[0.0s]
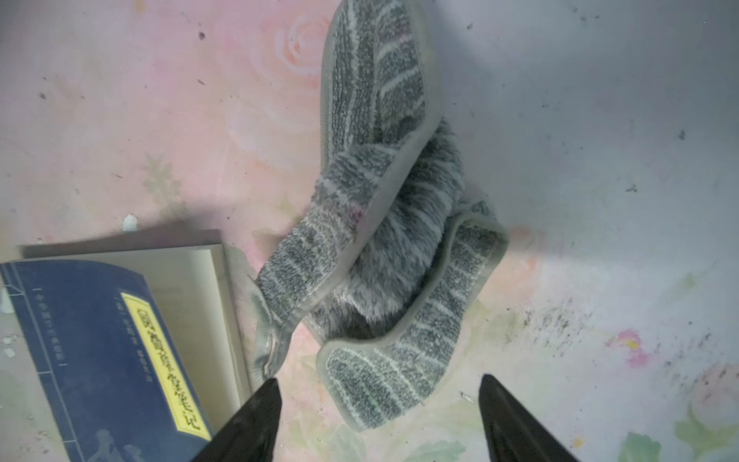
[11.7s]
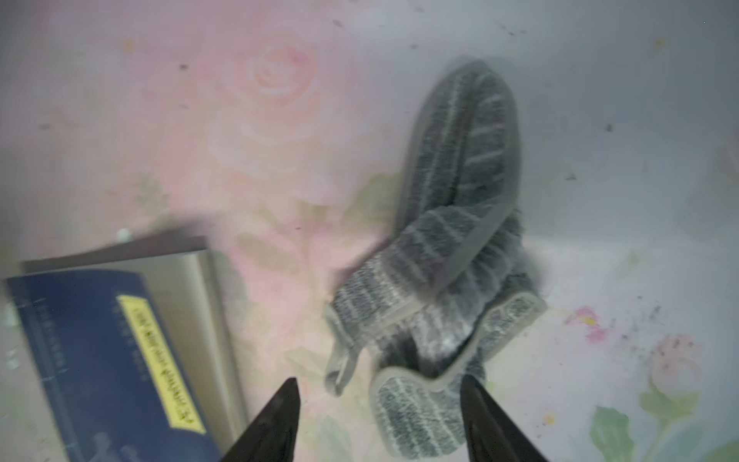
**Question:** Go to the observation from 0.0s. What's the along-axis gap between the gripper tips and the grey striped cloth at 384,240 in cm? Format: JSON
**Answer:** {"value_cm": 3.5}

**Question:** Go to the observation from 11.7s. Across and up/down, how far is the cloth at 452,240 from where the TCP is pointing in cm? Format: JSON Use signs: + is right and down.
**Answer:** {"right_cm": 3.5, "down_cm": -3.5}

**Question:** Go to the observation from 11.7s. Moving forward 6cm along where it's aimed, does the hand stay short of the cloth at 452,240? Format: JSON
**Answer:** {"value": false}

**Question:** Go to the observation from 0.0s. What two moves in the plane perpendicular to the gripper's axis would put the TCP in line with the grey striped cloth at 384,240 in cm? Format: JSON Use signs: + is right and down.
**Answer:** {"right_cm": 0.5, "down_cm": -3.7}

